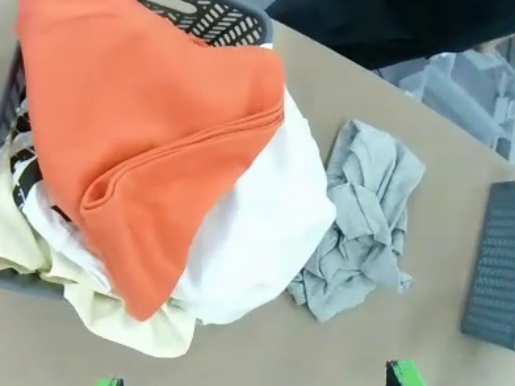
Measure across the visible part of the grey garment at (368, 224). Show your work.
Actual size ≈ 24.2 cm
Opposite edges: (341, 310), (395, 140)
Size in the image = √((395 − 341)² + (310 − 140)²) = 178 px
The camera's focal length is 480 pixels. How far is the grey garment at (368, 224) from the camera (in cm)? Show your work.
Depth = focal length × actual size / size in the image = 480 × 24.2 / 178 = 65.3 cm
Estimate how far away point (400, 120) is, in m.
0.670
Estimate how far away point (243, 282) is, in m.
0.407
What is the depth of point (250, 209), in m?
0.402
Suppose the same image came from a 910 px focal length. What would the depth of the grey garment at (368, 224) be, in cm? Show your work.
Depth = focal length × actual size / size in the image = 910 × 24.2 / 178 = 123.7 cm
